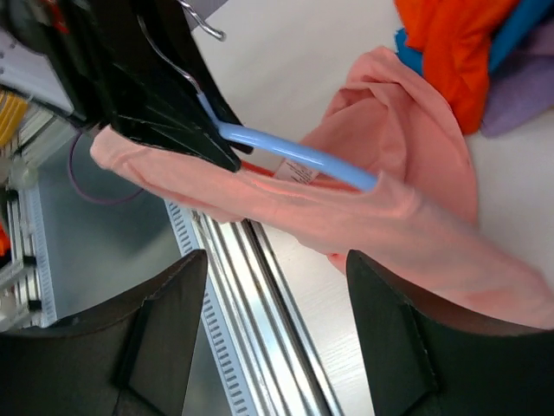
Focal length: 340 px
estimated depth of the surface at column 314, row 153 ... 19 centimeters
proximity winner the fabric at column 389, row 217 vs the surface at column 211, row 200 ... The fabric at column 389, row 217
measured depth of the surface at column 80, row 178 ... 76 centimeters
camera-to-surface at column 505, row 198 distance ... 41 centimeters
